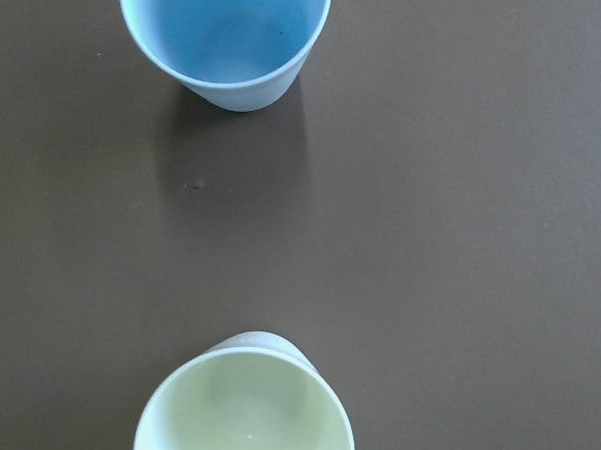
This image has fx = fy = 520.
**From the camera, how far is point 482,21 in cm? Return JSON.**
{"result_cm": 27.1}

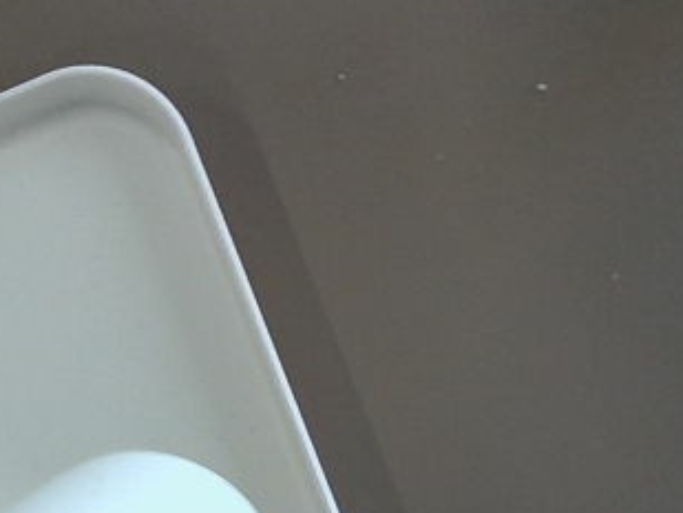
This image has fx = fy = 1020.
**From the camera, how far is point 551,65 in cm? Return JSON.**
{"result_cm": 30.5}

